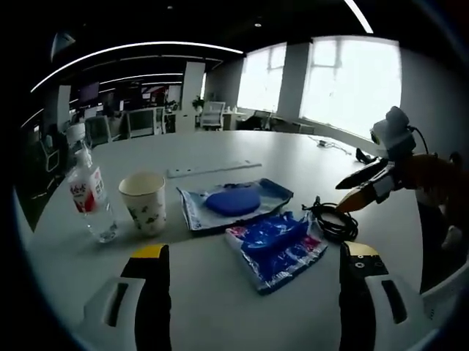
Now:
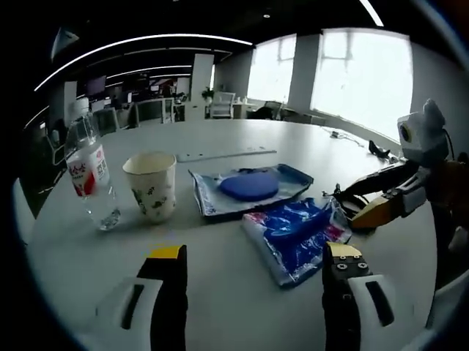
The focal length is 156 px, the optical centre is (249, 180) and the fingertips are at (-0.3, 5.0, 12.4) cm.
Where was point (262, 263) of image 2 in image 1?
[242, 272]
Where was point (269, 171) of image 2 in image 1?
[252, 186]
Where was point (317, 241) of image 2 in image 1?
[293, 252]
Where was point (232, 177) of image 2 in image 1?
[217, 193]
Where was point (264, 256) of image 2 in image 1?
[243, 266]
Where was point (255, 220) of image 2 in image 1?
[236, 234]
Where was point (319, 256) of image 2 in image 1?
[295, 264]
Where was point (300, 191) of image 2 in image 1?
[279, 205]
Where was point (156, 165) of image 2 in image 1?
[148, 187]
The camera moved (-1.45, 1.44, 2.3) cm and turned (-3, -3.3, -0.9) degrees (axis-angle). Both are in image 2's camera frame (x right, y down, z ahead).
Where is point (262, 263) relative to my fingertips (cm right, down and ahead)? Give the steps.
Same point in image 1: (242, 272)
Lens distortion: too large to triangulate
Depth ~ 15.4 cm
Right of the camera ~ 1.5 cm
Down from the camera ~ 9.1 cm
From the fingertips = (right, down, depth) - fingertips = (1.5, 9.1, 15.4) - (-0.3, 5.0, 12.4) = (1.8, 4.1, 3.0) cm
Would the fingertips close on that exact spot? no
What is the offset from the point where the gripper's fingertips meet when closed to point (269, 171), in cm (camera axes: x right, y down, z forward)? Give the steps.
Same point in image 1: (252, 186)
Lens distortion: small
Corrected for the turn = (252, 186) rotated by (3, 3.3, 0.9) degrees = (261, 178)
Disparity in x = 261 - 269 = -8 px, too small to triangulate
Depth ~ 32.4 cm
Right of the camera = (x - centre x) * depth / focal length = (269 - 249) * 32.4 / 156 = 4.2 cm
Down from the camera = (y - centre y) * depth / focal length = (171 - 180) * 32.4 / 156 = -1.9 cm
From the fingertips = (right, down, depth) - fingertips = (4.2, -1.9, 32.4) - (-0.3, 5.0, 12.4) = (4.5, -6.9, 20.0) cm
Would the fingertips close on that exact spot? no
